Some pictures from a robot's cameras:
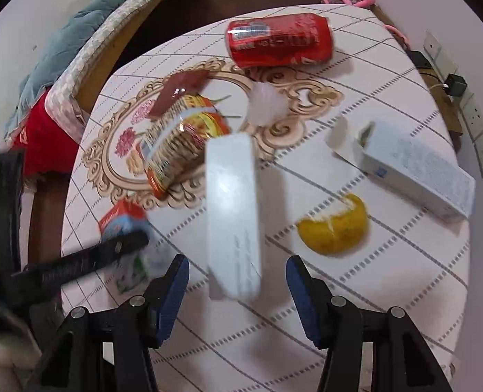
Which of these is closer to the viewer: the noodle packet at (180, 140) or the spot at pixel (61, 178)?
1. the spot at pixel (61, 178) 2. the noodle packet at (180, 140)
2.
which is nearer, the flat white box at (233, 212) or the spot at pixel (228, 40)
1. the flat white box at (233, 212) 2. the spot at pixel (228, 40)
1.
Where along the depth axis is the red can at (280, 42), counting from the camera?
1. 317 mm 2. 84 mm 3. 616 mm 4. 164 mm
4.
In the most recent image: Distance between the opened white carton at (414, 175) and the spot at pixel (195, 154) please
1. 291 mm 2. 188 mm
2.
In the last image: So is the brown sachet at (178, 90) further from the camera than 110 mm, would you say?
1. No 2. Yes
2.
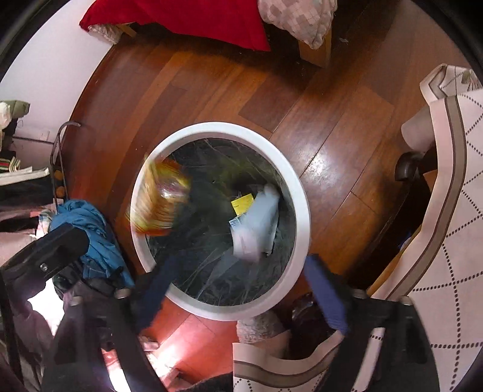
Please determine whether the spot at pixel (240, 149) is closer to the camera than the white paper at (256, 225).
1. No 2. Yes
2.
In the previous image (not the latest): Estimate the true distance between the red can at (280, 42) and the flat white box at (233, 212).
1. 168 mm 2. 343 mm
1.
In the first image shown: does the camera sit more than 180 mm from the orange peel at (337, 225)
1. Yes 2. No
2.
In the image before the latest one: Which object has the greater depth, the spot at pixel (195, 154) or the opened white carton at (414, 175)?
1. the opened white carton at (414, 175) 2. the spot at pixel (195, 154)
2.
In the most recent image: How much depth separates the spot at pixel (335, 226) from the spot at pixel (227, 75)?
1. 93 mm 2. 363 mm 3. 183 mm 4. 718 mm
1.
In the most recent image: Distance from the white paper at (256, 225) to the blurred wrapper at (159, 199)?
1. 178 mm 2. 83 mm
1.
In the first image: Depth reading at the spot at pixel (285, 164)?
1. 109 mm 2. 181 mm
2.
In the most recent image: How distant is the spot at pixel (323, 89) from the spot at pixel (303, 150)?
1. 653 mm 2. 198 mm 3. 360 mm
2.
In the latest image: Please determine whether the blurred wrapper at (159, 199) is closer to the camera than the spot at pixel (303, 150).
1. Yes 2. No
1.
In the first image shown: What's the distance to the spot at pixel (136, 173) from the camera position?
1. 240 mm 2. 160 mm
1.
